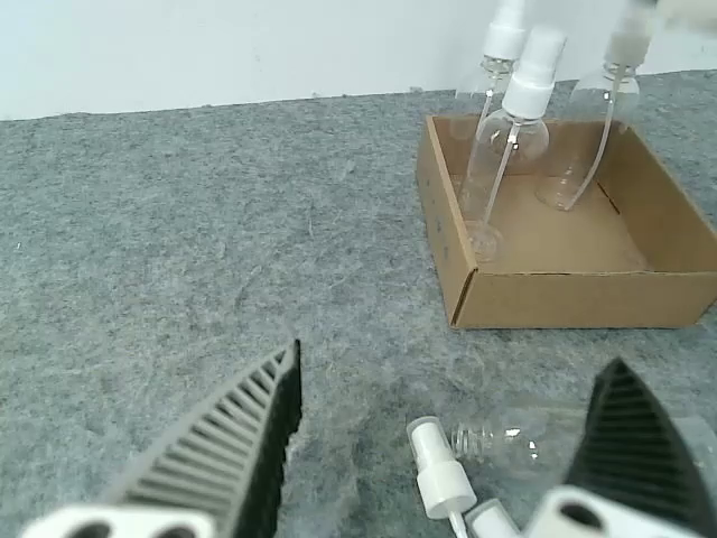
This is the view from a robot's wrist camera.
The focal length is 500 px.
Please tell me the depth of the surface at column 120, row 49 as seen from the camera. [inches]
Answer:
~19.5 in.
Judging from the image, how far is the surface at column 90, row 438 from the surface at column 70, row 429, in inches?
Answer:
~0.5 in.
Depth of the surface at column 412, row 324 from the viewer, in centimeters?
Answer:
~33.7 cm.
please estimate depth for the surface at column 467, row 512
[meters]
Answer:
~0.243 m.
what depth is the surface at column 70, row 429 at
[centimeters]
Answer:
~28.2 cm.
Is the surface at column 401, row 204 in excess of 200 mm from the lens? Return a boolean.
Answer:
True
